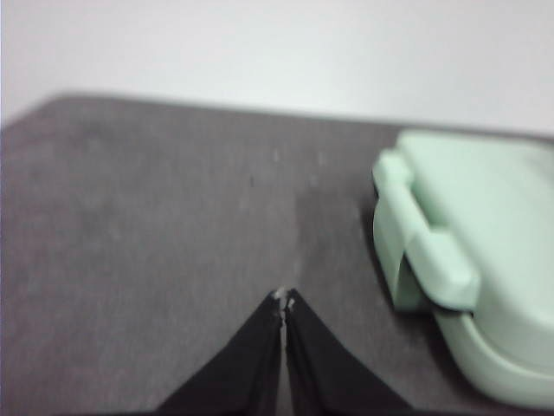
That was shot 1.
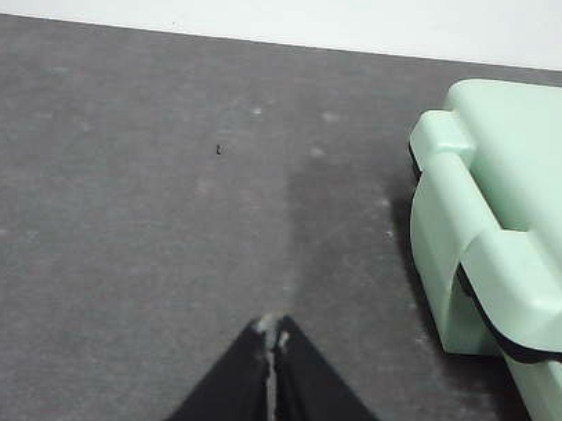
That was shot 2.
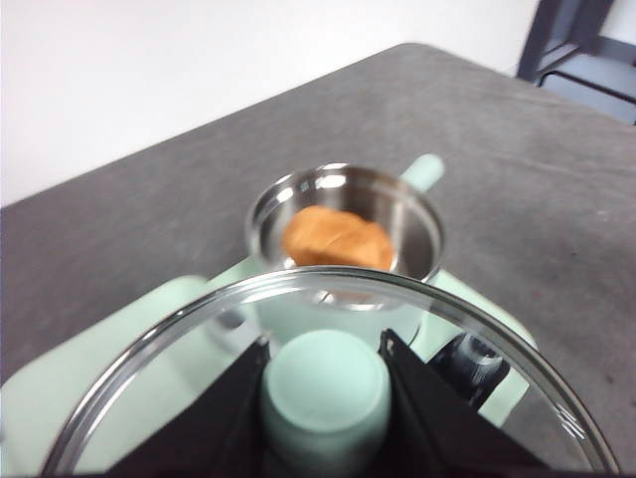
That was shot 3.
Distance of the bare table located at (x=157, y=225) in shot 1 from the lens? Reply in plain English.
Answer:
Roughly 14.6 in from the viewpoint.
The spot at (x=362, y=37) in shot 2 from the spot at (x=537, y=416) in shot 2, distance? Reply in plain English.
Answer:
Roughly 21.1 in in a straight line.
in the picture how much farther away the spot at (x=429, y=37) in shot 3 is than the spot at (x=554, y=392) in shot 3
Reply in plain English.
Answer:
Close to 35.1 in.
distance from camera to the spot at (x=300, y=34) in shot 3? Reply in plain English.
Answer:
The depth is 29.9 in.
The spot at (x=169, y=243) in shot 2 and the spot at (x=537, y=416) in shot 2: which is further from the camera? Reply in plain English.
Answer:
It would be the spot at (x=169, y=243) in shot 2.
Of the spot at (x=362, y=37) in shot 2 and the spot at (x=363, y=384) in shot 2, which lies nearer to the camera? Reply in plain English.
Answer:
The spot at (x=363, y=384) in shot 2, it seems.
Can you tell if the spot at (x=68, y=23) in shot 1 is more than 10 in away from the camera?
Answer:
Yes.
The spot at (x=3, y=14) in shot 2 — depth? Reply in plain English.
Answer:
Its depth is about 26.8 in.
